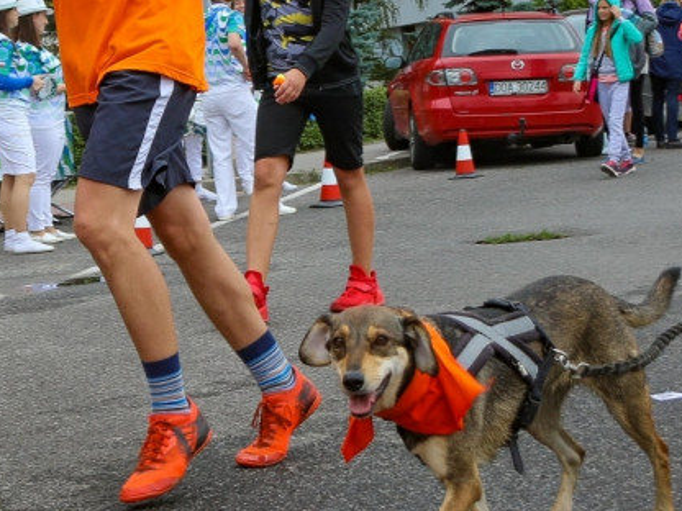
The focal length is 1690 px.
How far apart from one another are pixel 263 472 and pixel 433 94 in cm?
1441

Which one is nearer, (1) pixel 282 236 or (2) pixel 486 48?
(1) pixel 282 236

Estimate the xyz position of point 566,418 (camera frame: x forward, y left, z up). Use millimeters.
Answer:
(5555, -738, -533)

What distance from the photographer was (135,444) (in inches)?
231

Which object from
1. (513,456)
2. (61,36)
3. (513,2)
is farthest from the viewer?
(513,2)

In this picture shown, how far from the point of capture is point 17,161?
551 inches

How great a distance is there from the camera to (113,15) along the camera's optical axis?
16.2 feet

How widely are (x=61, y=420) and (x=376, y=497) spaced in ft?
6.27

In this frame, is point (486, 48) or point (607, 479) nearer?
point (607, 479)

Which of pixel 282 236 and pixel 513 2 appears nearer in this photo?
pixel 282 236

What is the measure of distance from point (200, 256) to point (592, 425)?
4.51 feet

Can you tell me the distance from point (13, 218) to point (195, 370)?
24.0 ft

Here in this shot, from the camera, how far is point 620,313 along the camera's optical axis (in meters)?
4.55

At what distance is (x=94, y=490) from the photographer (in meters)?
5.28

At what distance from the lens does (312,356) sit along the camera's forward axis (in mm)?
3932

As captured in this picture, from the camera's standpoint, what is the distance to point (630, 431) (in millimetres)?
4386

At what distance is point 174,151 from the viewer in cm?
507

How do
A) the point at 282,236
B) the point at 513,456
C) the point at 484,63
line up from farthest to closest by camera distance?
the point at 484,63 > the point at 282,236 > the point at 513,456

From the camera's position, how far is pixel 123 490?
4992mm

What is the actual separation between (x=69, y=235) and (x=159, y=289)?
10.7 m

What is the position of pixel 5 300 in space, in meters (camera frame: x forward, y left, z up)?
(10.47, 2.04, -0.27)

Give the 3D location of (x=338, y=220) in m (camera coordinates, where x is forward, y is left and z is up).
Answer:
(14.18, 0.02, 0.30)

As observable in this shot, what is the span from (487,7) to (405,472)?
1285 inches
